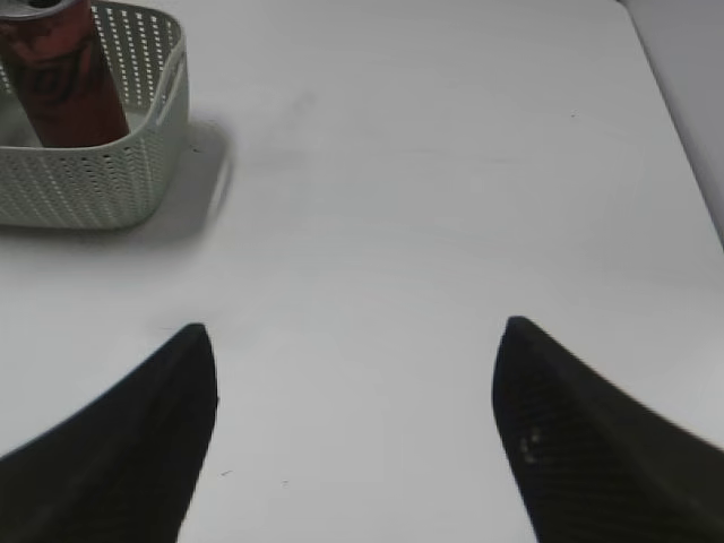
How far is the red can from where the fingertips are? -> about 28.7 cm
Determine if the end effector, advanced 10 cm along its pointing direction, would still be short of the basket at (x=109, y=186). (yes/no) -> yes
Looking down from my wrist, is the basket off to my left? (yes/no) -> yes
